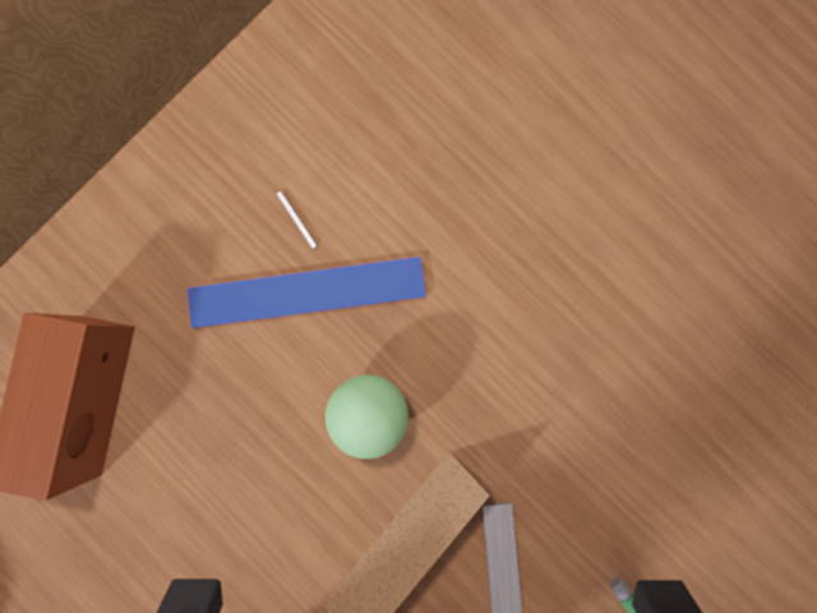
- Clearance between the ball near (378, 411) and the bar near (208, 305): 5.3 centimeters
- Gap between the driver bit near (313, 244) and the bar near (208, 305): 1.7 centimeters
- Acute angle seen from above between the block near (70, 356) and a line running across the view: 79°
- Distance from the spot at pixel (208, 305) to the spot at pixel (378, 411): 15.5 centimeters
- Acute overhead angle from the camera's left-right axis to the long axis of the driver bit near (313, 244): 56°
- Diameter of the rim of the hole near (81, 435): 3.1 centimeters
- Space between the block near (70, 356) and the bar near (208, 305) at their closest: 4.4 centimeters
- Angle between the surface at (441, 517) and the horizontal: 53°
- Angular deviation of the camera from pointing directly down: 3°
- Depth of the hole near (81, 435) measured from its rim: 0.3 centimeters
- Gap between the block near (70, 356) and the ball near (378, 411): 15.7 centimeters
